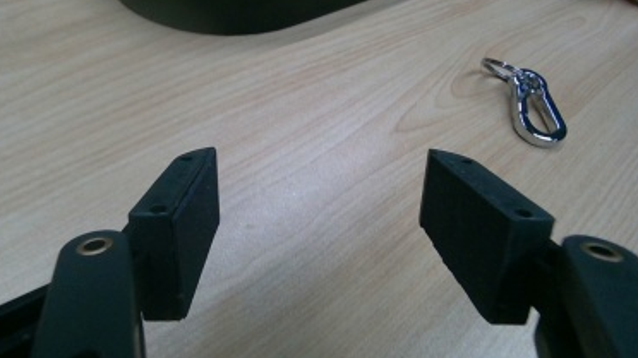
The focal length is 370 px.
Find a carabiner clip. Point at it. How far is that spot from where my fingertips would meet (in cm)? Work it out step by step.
Where the fingertips would meet: at (318, 175), depth ≈ 11.2 cm
Carabiner clip: at (532, 103), depth ≈ 19.2 cm
Ahead = object depth - fingertip depth = 19.2 - 11.2 = 8.0 cm
Right of the fingertips ≈ 11.9 cm
Down from the fingertips ≈ -3.3 cm
Straight-line distance = √(ahead² + right² + down²) = √(8.0² + 11.9² + (-3.3)²) = 14.7 cm
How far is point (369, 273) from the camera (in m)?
0.129
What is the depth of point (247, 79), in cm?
18.7
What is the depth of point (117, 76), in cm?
18.0
